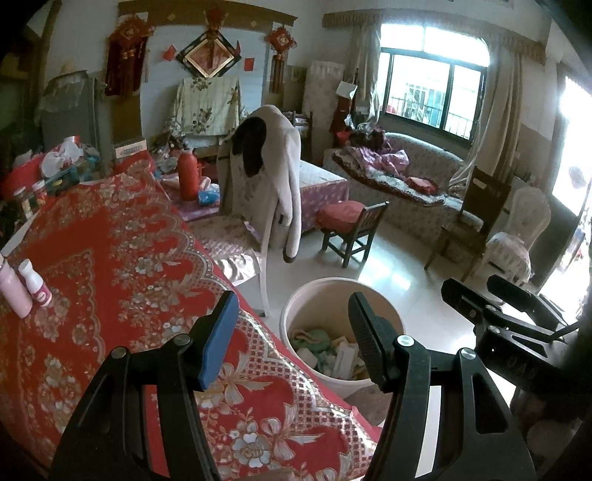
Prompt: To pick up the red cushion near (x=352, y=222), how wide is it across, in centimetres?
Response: Just about 27.0 cm.

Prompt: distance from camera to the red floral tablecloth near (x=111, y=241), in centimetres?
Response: 47.3 cm or so.

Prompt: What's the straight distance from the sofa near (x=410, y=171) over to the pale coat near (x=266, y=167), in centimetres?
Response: Roughly 241.2 cm.

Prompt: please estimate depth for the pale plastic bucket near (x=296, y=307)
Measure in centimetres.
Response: 49.6 cm or so.

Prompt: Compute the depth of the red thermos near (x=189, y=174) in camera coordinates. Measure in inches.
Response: The camera is 47.7 in from the red thermos near (x=189, y=174).

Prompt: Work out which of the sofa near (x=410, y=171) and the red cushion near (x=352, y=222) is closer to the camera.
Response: That would be the red cushion.

